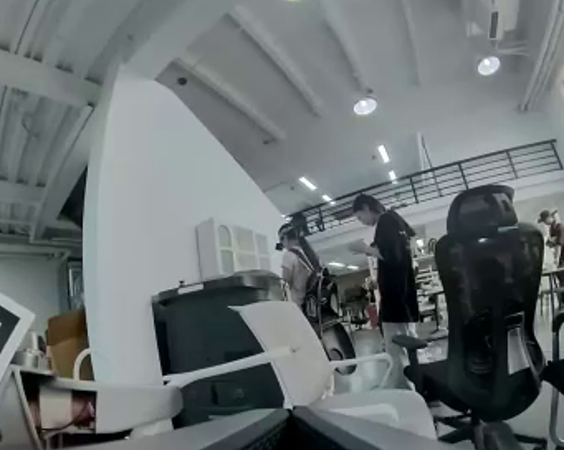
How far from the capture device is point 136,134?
124.8 cm

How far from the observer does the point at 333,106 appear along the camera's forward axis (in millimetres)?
5937

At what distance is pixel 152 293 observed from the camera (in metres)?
1.042

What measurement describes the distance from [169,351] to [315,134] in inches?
244.92

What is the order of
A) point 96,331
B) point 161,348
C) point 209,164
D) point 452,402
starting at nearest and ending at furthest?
point 452,402 → point 96,331 → point 161,348 → point 209,164

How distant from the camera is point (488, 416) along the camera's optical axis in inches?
20.86

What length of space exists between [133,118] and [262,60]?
500.5cm

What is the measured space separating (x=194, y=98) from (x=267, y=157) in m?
2.348

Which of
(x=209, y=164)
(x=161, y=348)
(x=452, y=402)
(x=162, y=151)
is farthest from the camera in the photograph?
(x=209, y=164)

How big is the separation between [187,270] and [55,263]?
3.101m

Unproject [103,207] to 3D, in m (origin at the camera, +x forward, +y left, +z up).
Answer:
(0.969, 0.765, 0.107)

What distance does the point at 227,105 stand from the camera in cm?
603.5

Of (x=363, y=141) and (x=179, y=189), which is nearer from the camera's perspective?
(x=179, y=189)

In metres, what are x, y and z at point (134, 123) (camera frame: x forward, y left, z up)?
(1.262, 0.787, 0.582)

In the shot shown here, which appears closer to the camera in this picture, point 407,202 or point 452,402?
point 452,402

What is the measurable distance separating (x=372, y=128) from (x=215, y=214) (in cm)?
470.8

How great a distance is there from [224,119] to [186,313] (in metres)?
6.086

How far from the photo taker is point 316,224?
693.6 cm

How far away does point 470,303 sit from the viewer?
0.683m

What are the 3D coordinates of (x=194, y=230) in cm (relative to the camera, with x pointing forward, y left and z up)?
(256.4, 91.6, -4.0)

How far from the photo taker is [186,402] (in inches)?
34.04

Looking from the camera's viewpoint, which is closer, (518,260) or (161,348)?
(518,260)

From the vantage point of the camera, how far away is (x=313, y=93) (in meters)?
5.803
